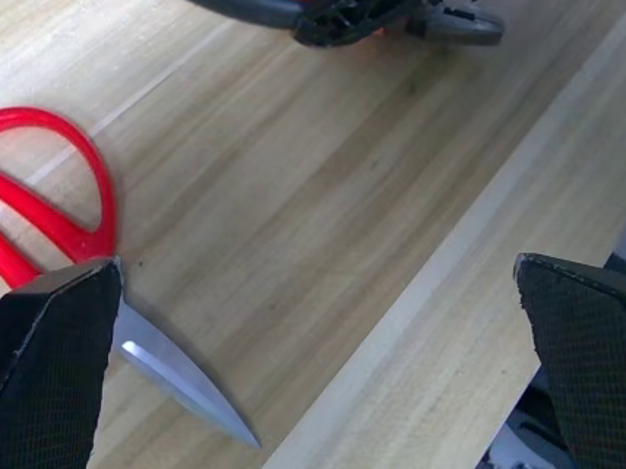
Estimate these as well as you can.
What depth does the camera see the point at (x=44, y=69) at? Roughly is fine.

The distance from the camera to the point at (x=44, y=69) is 10 inches.

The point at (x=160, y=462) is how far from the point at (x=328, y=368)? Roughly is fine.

Taking depth into account, the point at (x=328, y=368) and the point at (x=160, y=462) are 3 inches apart.

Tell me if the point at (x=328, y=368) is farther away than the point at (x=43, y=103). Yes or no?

no

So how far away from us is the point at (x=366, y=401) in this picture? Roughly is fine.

The point at (x=366, y=401) has a depth from the camera of 8 inches.

